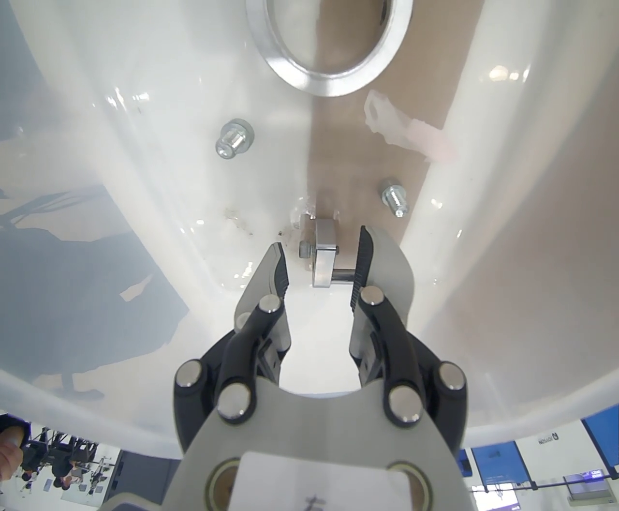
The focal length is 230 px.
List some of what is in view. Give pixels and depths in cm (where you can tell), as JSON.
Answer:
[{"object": "white tray", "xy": [508, 242], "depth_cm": 14.3}, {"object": "pin", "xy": [323, 262], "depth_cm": 12.9}, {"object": "metal ring", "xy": [329, 43]}, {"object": "pale plastic clip", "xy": [408, 127], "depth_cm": 10.3}]

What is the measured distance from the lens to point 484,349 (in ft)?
0.493

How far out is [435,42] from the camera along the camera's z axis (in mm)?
83

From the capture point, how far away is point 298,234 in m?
0.141

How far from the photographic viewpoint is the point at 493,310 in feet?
0.490

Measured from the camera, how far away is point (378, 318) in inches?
3.18

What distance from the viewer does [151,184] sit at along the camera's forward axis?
0.112 m

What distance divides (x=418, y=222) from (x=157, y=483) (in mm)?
2999

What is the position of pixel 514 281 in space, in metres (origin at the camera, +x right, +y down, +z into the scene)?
(0.118, 0.022, 0.138)

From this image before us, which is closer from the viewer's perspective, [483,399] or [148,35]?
[148,35]

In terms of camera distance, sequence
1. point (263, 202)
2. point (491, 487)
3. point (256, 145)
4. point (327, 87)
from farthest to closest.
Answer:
point (491, 487) > point (263, 202) > point (256, 145) > point (327, 87)

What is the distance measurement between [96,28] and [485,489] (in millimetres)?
4867

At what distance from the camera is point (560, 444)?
2.620 meters

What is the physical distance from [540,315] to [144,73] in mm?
215

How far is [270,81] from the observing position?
3.47 inches

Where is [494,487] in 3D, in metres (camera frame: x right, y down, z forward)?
(2.301, 3.209, 2.736)

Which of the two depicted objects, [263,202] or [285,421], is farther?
[263,202]

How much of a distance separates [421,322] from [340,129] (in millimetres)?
190
